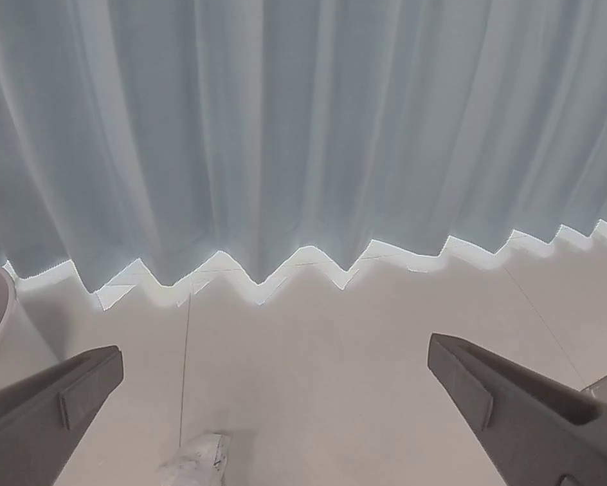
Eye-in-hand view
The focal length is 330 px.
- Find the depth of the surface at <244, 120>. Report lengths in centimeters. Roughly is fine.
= 47
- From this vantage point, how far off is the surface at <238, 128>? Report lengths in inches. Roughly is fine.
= 19
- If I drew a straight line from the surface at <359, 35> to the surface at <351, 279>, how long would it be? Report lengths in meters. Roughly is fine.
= 0.51
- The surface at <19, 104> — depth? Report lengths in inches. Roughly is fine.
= 15
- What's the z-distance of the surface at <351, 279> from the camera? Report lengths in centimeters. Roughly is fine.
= 77
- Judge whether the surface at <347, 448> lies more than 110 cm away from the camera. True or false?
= false
